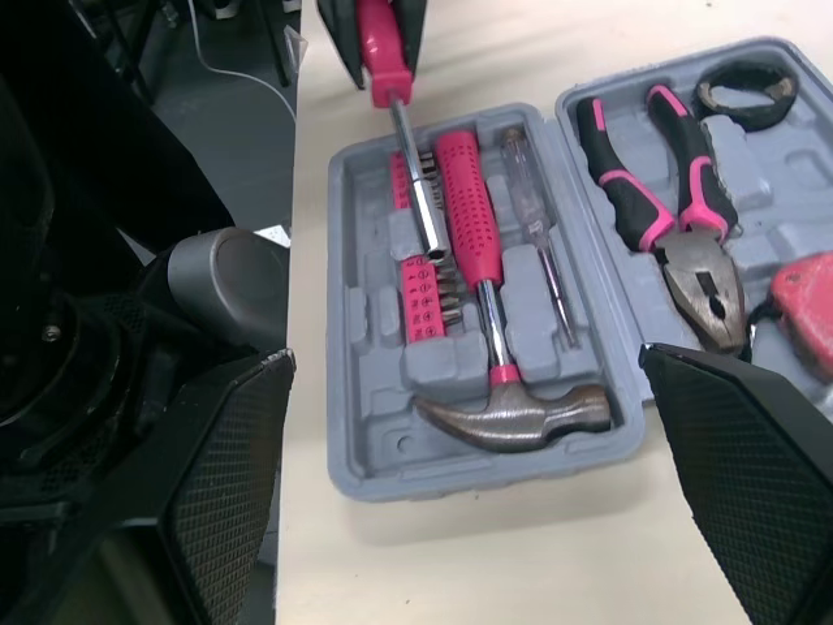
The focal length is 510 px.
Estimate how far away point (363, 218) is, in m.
0.271
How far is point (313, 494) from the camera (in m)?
0.207
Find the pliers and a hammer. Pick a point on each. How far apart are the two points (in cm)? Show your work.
Pliers: at (698, 270), depth ≈ 20.7 cm
Hammer: at (518, 422), depth ≈ 19.5 cm
Gap in the image plane ≈ 9.6 cm
Depth gap = 20.7 - 19.5 = 1.2 cm
Distance = √(gap in the image plane² + depth gap²) = √(9.6² + 1.2²) = 9.7 cm
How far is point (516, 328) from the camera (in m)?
0.213
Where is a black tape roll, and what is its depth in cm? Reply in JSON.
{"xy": [768, 78], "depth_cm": 25.4}
